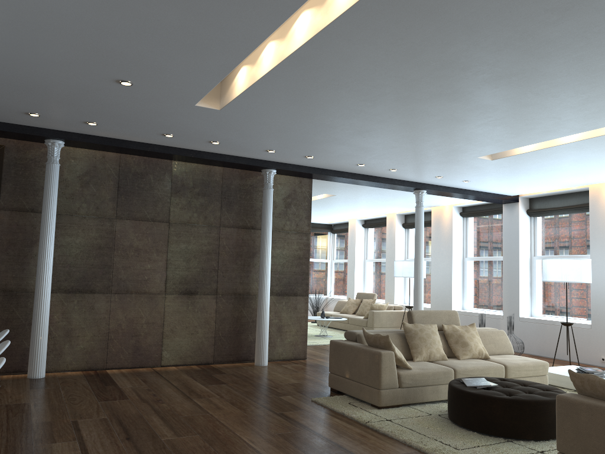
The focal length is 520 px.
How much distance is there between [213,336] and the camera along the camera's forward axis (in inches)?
300

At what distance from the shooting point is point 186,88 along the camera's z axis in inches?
190

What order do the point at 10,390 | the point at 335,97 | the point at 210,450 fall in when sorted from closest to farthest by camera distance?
the point at 210,450
the point at 335,97
the point at 10,390

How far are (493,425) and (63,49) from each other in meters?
4.62

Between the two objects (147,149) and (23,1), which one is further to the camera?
(147,149)

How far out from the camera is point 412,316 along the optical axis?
6.41 meters

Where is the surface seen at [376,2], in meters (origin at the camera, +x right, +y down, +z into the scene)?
(0.45, -1.37, 3.19)

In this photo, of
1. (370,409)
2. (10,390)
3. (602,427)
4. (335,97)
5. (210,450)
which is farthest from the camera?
(10,390)

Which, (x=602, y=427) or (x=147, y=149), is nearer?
(x=602, y=427)

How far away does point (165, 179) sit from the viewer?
7.43 metres

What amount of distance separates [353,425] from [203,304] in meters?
3.50

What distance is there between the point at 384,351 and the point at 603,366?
5271 mm

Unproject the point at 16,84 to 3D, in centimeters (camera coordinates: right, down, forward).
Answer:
(-265, -132, 486)

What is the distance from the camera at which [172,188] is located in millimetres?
7468

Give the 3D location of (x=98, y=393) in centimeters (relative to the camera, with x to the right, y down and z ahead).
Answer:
(-217, 178, 557)

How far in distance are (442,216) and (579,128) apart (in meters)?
6.53

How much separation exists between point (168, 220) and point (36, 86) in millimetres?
2864

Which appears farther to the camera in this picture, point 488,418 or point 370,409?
point 370,409

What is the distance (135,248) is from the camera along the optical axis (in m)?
7.18

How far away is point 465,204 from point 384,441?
815 cm

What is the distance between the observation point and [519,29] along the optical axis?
348cm

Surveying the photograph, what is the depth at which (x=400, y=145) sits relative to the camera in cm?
658

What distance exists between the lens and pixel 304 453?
393 centimetres
